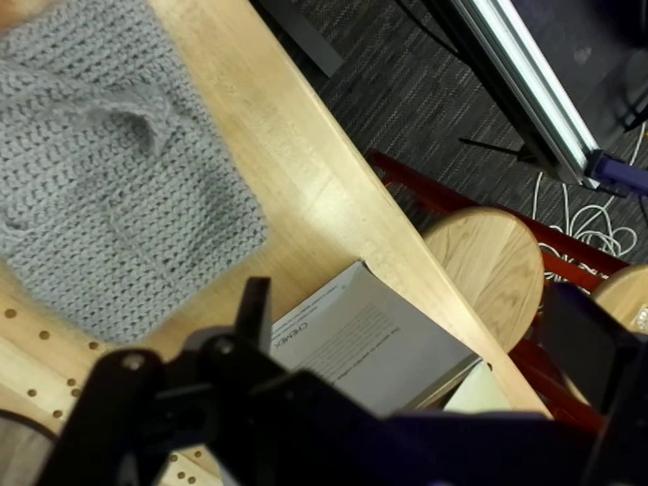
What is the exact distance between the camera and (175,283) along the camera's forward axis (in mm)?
313

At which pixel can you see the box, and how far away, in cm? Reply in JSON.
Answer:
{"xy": [368, 337], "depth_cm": 33.4}

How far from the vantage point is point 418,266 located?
41.2 centimetres

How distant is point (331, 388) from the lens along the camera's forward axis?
0.09 meters

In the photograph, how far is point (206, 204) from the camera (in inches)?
11.96

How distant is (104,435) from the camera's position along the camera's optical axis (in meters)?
0.08

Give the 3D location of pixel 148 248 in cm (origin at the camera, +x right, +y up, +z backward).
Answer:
(-10.8, -0.4, -30.5)

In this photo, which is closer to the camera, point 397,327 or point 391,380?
point 391,380

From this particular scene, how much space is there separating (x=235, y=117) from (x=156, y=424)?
0.25 metres

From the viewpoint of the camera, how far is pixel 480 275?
865 mm

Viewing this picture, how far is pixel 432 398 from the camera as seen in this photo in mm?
261

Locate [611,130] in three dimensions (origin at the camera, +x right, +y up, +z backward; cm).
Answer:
(28.7, 11.2, -49.8)

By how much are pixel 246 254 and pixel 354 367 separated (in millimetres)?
100

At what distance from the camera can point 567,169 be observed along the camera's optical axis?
0.46m

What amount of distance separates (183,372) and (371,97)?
4.309ft

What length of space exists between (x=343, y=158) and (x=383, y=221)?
6.2 centimetres

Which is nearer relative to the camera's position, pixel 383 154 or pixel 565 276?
pixel 565 276

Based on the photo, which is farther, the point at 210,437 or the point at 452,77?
the point at 452,77
